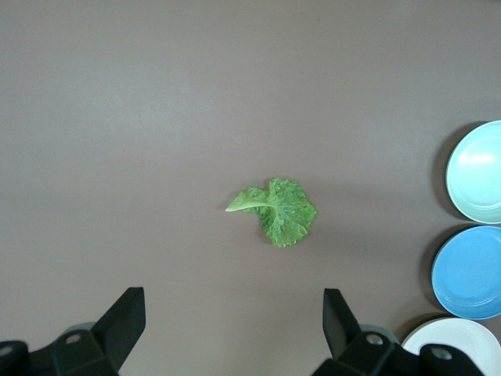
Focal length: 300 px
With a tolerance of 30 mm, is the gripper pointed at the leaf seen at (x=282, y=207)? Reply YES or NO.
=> NO
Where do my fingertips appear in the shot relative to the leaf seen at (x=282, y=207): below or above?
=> below
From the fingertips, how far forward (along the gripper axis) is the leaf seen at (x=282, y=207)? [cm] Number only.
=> 42.2
